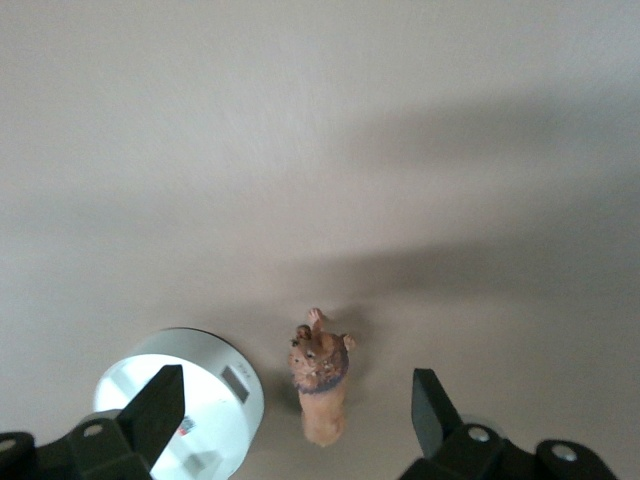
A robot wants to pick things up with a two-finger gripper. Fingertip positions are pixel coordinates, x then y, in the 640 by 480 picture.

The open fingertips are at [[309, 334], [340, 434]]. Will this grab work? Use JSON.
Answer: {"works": false, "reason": "too_narrow"}

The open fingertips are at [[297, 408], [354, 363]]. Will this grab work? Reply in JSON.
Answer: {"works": false, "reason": "slips"}

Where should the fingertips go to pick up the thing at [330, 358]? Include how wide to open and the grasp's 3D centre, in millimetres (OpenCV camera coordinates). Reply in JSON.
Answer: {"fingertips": [[287, 385], [364, 388]], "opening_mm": 48, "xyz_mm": [1, 88, 239]}

